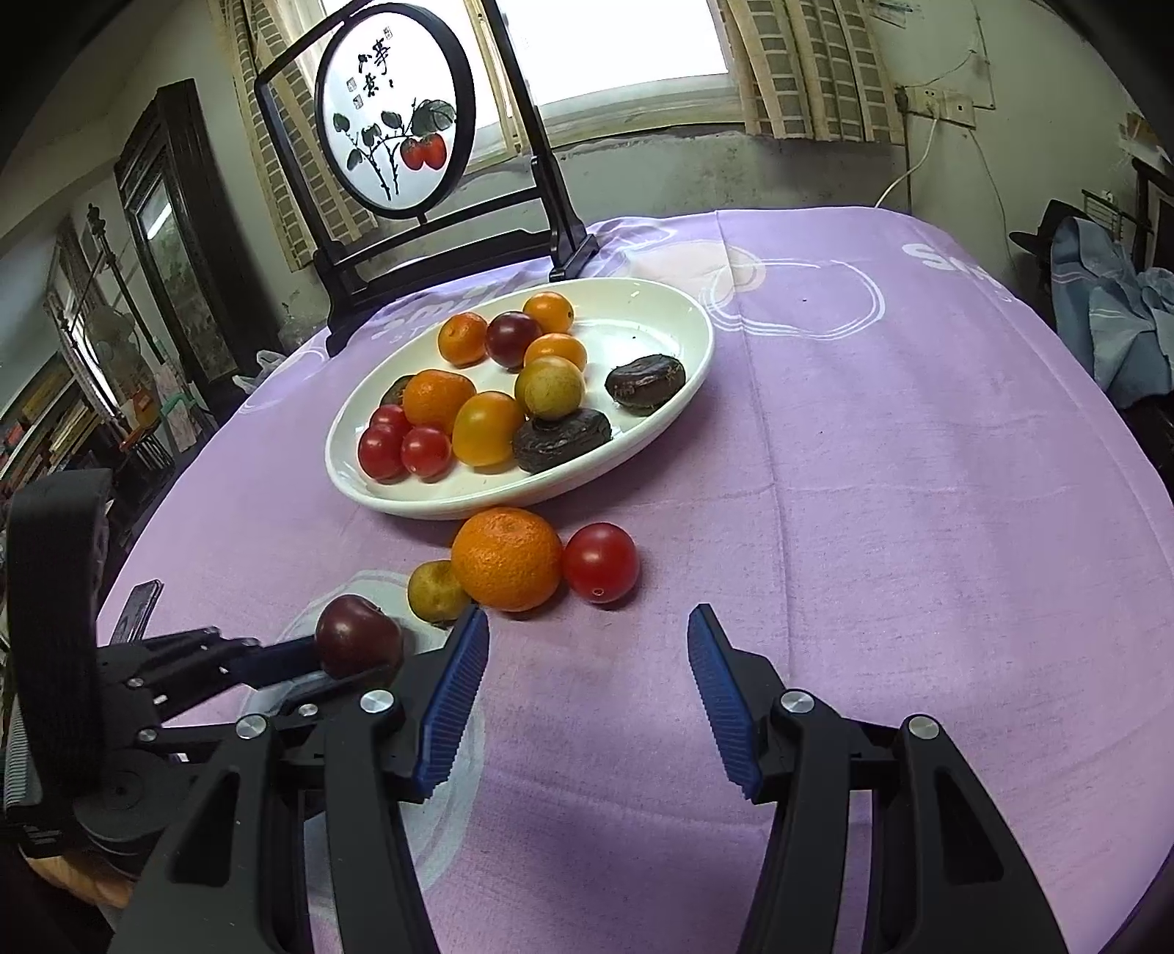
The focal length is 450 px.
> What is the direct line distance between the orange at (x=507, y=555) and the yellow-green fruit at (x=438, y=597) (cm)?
4 centimetres
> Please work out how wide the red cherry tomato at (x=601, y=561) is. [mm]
28 millimetres
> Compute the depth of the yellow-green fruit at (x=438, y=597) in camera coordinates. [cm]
17 centimetres
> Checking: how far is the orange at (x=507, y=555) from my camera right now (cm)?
16 centimetres
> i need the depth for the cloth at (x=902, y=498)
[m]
0.16 metres
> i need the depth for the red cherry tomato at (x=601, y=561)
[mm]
160 millimetres
